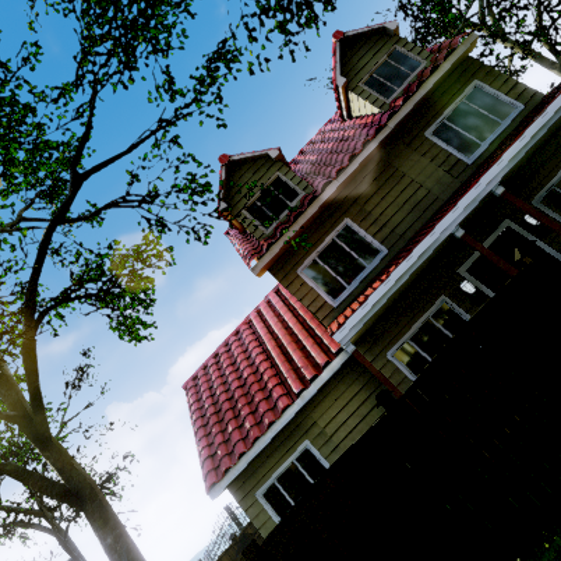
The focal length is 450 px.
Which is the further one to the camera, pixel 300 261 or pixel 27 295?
pixel 300 261

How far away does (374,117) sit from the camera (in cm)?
1253

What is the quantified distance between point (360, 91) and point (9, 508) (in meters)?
26.2

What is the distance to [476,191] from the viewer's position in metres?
9.61

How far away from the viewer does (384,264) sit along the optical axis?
465 inches

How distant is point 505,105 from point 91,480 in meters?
13.8

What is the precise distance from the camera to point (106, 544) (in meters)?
10.2

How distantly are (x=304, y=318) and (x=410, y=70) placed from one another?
779 centimetres

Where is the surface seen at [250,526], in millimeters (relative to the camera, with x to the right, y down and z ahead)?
(-1334, 9776, 19652)

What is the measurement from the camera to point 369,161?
1226cm

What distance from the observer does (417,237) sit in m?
10.6

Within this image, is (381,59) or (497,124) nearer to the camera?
(497,124)

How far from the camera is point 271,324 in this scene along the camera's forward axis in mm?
14933

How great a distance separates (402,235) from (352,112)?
15.6 ft

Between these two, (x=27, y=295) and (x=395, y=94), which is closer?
(x=27, y=295)

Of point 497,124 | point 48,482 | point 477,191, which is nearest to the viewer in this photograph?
point 477,191

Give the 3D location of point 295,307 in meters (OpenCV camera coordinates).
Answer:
(0.42, 0.78, 14.66)

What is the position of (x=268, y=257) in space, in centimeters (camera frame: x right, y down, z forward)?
(-34, -67, 1199)

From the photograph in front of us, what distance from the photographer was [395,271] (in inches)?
383

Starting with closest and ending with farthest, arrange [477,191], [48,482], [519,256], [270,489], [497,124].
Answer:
[519,256] → [477,191] → [48,482] → [497,124] → [270,489]

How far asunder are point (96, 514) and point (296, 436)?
5129 mm

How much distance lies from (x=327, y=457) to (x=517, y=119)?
32.2 feet

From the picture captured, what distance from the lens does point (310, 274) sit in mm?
12240
